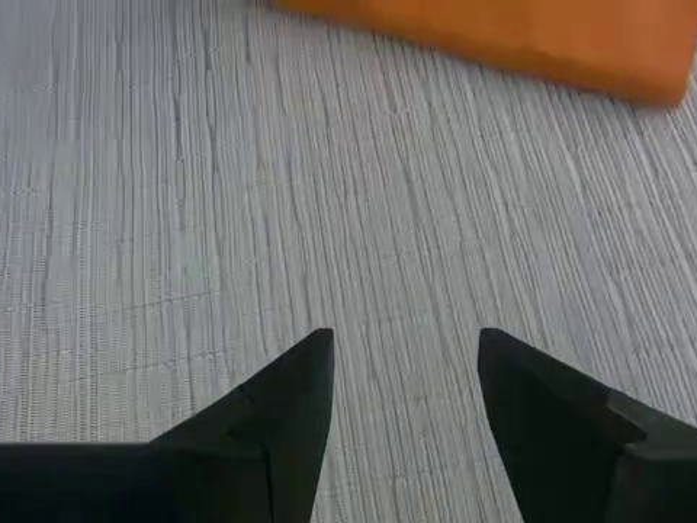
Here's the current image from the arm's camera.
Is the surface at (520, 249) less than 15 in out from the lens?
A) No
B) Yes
B)
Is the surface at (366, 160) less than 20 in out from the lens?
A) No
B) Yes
B)
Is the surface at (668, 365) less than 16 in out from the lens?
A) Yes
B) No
A)
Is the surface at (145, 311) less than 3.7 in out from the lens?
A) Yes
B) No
B)
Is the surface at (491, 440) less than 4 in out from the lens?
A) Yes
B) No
B)
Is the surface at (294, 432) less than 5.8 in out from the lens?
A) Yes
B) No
A)
